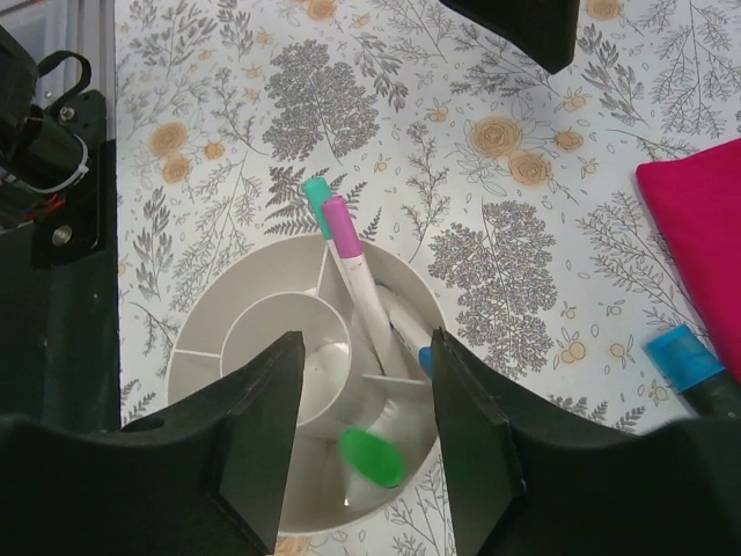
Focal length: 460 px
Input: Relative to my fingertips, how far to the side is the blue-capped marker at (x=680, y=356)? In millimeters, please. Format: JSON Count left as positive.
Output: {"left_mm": -182}
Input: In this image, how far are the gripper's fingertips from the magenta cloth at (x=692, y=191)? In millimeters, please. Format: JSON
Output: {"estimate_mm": 264}
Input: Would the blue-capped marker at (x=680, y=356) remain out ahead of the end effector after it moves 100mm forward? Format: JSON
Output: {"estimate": false}
